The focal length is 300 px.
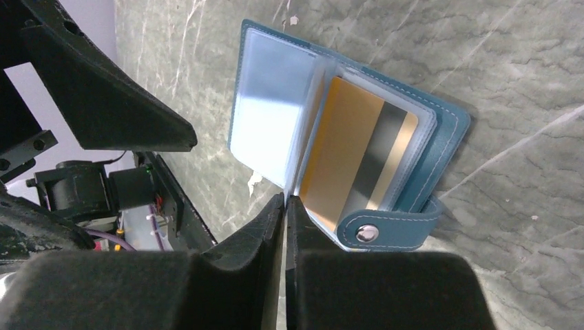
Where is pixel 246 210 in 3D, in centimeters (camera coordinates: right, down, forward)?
(-4.8, 4.5, 28.4)

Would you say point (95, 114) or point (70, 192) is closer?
point (95, 114)

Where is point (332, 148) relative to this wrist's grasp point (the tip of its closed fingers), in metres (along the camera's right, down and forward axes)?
(0.025, -0.027, 0.018)

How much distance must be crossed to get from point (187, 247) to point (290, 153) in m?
0.314

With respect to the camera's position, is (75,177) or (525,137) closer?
(525,137)

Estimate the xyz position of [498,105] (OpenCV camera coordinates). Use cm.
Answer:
(7.8, -2.3, 11.5)

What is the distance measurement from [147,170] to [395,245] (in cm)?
44.1

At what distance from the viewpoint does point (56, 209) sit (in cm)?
37.7

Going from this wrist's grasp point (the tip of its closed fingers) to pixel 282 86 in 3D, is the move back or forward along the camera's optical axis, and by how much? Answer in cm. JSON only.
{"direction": "forward", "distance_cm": 3.2}

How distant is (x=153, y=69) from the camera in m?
0.428

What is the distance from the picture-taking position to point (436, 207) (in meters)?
0.137

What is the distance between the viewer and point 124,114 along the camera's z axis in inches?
6.13

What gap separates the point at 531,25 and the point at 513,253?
8.6cm

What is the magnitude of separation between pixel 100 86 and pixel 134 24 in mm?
392

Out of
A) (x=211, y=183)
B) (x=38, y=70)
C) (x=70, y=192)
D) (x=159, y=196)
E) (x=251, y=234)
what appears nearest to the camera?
(x=251, y=234)

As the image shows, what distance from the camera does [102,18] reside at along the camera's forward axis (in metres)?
0.551

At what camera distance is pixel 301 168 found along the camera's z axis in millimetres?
186

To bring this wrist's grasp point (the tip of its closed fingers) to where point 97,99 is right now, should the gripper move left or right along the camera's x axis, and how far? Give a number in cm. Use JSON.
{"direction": "left", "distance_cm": 9.8}

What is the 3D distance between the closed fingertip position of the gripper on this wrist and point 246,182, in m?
0.132

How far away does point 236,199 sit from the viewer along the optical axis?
295 millimetres

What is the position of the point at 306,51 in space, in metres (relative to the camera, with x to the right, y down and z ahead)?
(0.005, -0.063, 0.166)

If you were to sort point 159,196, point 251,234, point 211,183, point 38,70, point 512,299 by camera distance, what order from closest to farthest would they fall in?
1. point 251,234
2. point 512,299
3. point 38,70
4. point 211,183
5. point 159,196

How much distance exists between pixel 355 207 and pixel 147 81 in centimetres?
42.8

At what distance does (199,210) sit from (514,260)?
1.104ft

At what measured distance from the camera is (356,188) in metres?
0.161

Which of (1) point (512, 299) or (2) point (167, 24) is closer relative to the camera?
(1) point (512, 299)

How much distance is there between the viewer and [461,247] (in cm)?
13.5
